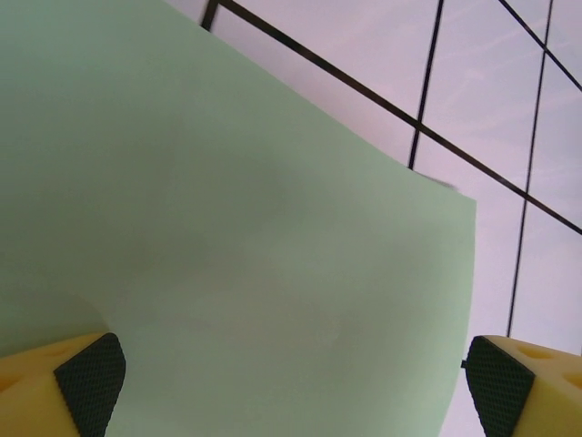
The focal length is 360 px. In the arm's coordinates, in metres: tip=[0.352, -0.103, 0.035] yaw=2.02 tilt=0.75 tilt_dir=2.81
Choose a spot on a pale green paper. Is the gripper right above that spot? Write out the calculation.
Pale green paper: at (277, 273)
Going straight down, the gripper lands at: (247, 329)
Error right in the picture ≈ 0.010 m
Error up in the picture ≈ 0.017 m
Picture right, in the arm's axes = (cos(yaw), sin(yaw)) = (cos(2.02), sin(2.02)) = (-0.434, 0.901)
Picture up, in the arm's axes = (-sin(yaw), cos(yaw)) = (-0.901, -0.434)
Move = error right × picture right + error up × picture up = 0.010 × (-0.434, 0.901) + 0.017 × (-0.901, -0.434) = (-0.020, 0.002) m
Goal = tip + move = (0.352, -0.103) + (-0.020, 0.002) = (0.332, -0.101) m
Distance to move = √((-0.020)² + 0.002²) = 0.02010 m
Lined up (within 0.02 m)? 0.02010 ≥ 0.02, so no
